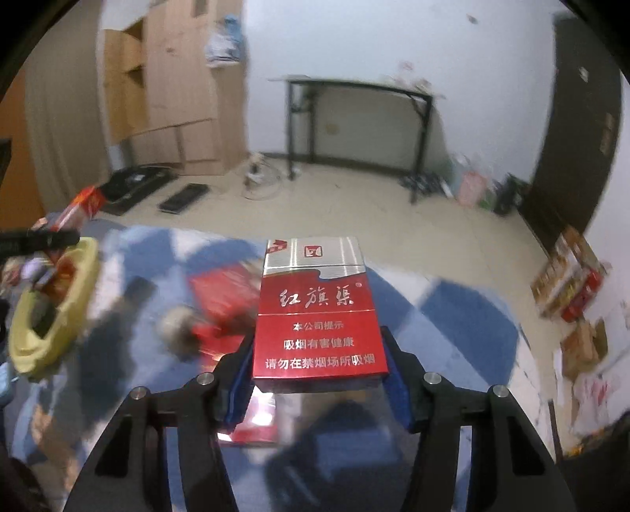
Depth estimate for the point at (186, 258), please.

27.9 cm

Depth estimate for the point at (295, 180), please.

153.1 cm

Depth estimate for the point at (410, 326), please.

22.1 cm

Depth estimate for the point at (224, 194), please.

141.7 cm

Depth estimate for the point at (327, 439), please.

14.2 cm

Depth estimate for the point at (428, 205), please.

142.0 cm

